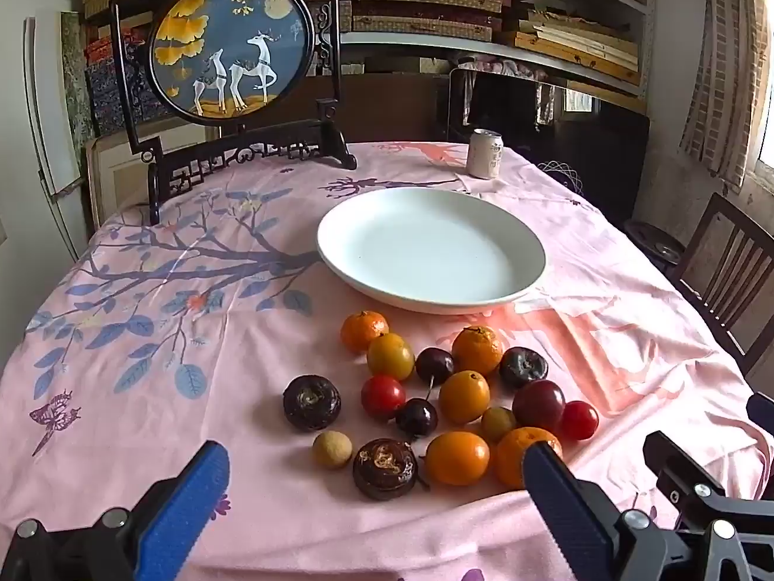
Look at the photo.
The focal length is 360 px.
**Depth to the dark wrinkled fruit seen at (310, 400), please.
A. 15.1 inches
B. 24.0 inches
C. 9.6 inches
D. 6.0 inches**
C

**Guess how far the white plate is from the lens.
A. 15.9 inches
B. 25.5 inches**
A

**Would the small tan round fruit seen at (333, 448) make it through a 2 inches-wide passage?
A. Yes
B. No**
A

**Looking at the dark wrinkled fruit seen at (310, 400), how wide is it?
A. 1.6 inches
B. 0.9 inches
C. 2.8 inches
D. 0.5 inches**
A

